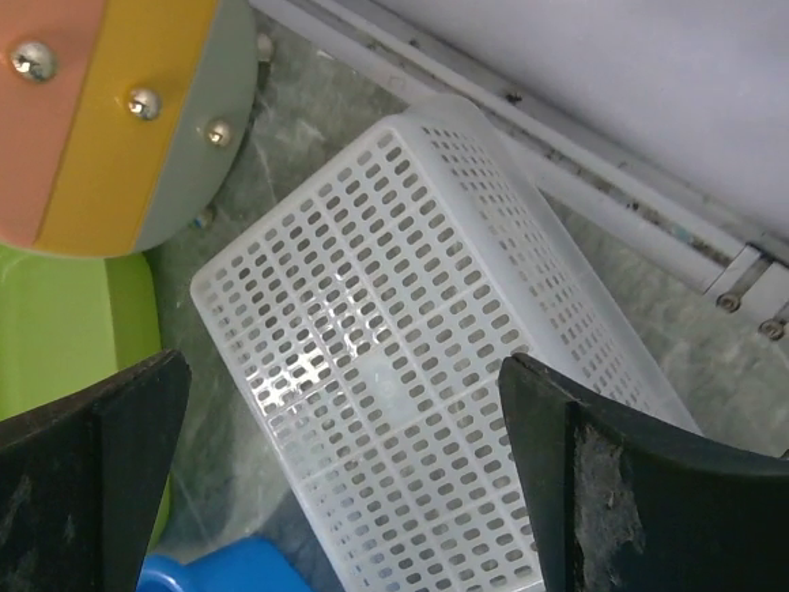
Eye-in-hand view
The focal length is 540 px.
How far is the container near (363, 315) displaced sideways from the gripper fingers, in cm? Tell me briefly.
Probably 0.3 cm right.

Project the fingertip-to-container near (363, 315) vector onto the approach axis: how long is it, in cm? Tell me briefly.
Approx. 11.6 cm.

